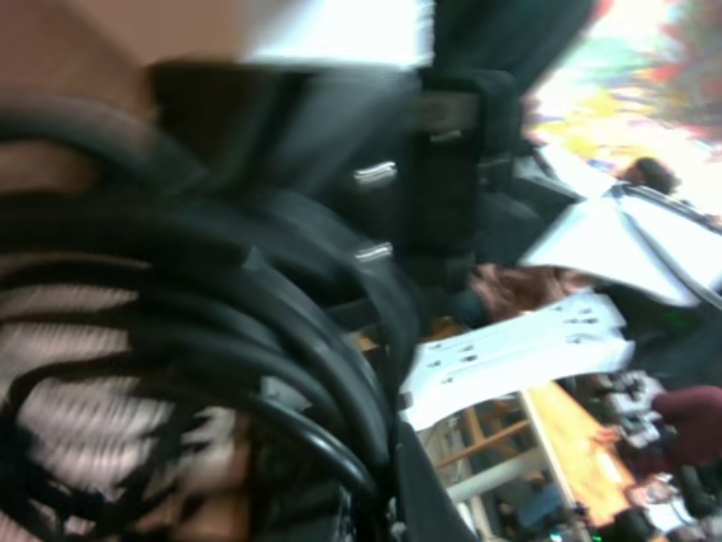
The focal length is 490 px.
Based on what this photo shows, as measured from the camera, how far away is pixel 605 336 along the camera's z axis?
387mm

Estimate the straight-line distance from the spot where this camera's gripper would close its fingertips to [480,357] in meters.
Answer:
0.325

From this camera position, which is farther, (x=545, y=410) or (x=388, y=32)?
(x=545, y=410)

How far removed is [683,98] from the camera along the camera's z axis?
2.990m

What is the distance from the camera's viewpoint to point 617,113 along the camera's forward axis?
303.7 centimetres

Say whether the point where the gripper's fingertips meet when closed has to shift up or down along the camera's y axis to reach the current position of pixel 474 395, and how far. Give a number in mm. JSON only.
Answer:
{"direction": "down", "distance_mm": 71}

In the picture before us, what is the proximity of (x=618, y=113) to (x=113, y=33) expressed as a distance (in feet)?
10.342

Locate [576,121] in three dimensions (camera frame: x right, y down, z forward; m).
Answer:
(1.375, -0.953, 3.060)

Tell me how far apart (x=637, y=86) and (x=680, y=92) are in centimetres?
29.1

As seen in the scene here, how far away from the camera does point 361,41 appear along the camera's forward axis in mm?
706

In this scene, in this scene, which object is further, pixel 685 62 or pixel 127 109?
pixel 685 62

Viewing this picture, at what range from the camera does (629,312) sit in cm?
38.9

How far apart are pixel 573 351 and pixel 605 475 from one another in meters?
1.783

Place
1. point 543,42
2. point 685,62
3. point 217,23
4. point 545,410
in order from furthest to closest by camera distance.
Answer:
point 685,62 → point 545,410 → point 217,23 → point 543,42

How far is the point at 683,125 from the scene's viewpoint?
121.21 inches

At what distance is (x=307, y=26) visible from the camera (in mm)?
689

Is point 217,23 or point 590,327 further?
point 217,23

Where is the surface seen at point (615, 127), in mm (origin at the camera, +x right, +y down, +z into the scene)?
(1644, -927, 3087)

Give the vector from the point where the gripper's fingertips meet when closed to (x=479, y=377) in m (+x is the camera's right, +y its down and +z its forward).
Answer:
(0.096, 0.054, 0.306)

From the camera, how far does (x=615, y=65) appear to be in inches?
113.26

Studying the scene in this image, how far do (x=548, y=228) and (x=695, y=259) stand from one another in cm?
14.8

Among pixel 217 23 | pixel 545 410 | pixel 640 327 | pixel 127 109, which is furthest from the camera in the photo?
pixel 545 410

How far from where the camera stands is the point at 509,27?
192 millimetres

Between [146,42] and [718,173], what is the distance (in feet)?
12.403

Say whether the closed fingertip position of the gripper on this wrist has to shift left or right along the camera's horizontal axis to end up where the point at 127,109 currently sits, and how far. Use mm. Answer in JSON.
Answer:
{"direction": "left", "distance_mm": 294}

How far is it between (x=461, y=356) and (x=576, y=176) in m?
0.194

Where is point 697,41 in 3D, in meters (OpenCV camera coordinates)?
(1.999, -1.365, 2.821)
